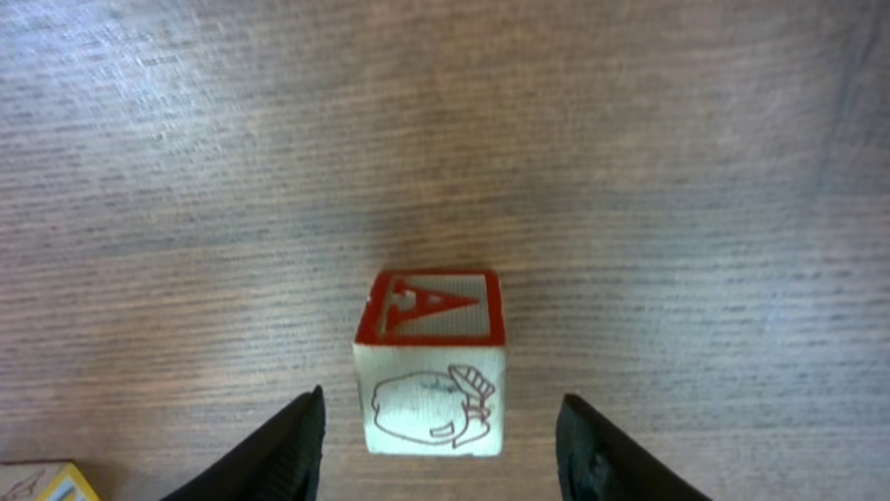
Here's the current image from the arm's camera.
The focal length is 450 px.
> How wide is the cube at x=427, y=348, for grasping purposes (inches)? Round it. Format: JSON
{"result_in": 1}
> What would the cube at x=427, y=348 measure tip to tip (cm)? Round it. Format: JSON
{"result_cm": 4}
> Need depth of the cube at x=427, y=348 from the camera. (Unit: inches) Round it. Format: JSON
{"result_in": 3}
